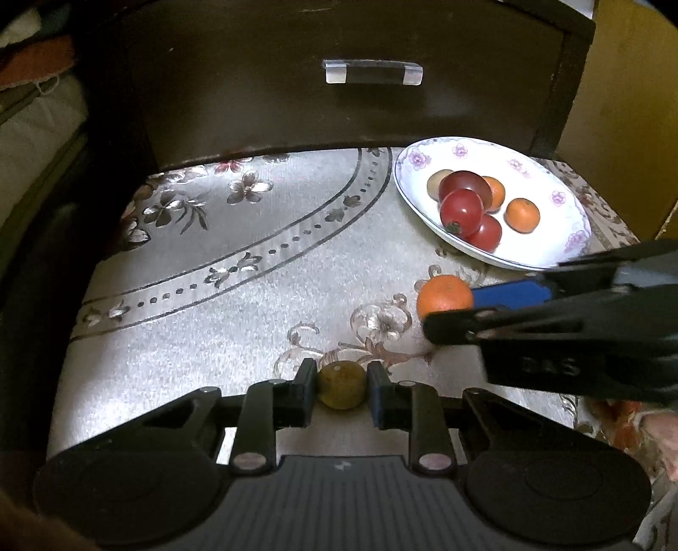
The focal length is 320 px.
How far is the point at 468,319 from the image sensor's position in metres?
0.14

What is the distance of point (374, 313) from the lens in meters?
0.19

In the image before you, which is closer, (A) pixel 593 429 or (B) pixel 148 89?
(A) pixel 593 429

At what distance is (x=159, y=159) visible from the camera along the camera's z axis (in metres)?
0.27

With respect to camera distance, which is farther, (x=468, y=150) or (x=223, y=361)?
(x=468, y=150)

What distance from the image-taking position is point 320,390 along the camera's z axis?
0.444 feet

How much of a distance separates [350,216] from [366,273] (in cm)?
6.0

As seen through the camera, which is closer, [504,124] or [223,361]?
[223,361]

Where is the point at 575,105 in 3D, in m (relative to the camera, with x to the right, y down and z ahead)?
(0.681, -0.546, 0.598)

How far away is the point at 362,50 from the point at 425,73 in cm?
6.6

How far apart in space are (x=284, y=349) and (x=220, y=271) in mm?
77

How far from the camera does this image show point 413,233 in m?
0.24

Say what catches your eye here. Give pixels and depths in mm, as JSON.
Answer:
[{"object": "silvery floral tablecloth", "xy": [220, 271], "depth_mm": 209}, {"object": "small brownish-yellow fruit", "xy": [341, 385], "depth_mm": 132}]

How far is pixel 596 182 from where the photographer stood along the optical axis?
61.1 cm

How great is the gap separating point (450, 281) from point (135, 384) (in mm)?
197

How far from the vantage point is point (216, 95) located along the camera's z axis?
0.760 feet

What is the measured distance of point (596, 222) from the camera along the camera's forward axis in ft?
0.86

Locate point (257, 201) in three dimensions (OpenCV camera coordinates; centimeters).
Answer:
(-7.2, -7.8, 25.5)
